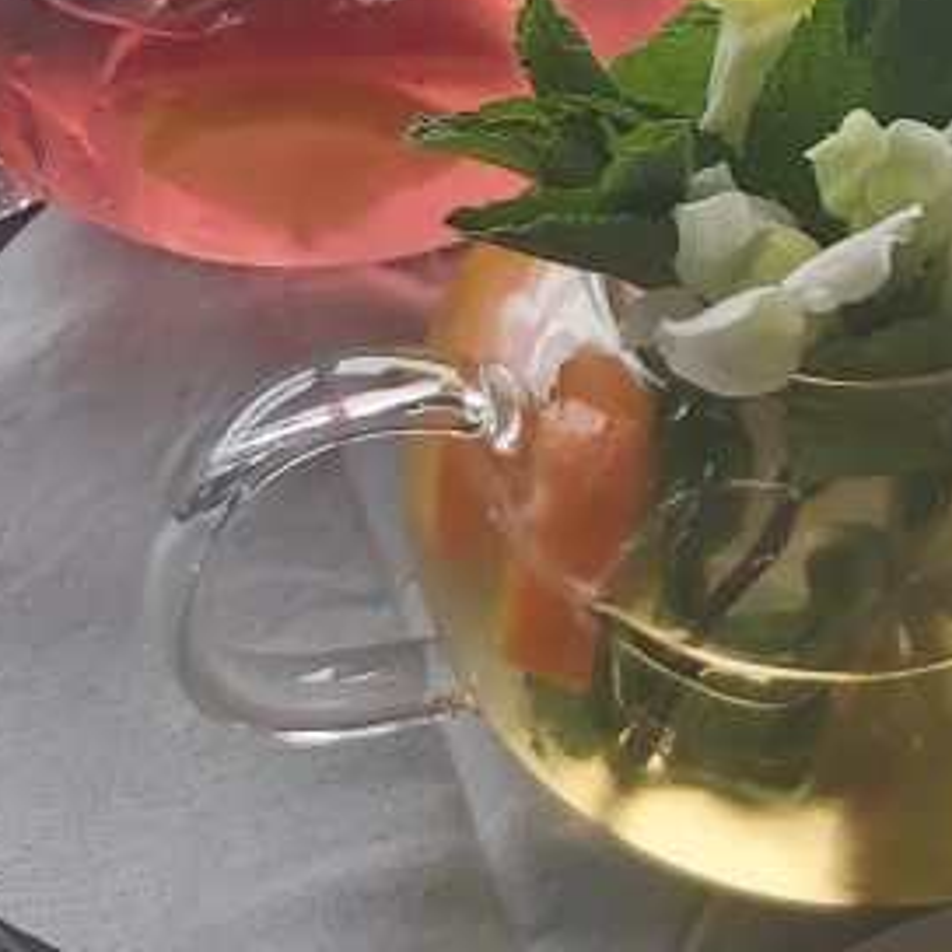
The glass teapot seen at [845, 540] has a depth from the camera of twenty-three inches.
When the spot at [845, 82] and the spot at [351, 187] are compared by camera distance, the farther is the spot at [351, 187].
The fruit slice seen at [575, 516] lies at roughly twenty-four inches from the camera.
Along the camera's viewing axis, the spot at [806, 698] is twenty-four inches out.
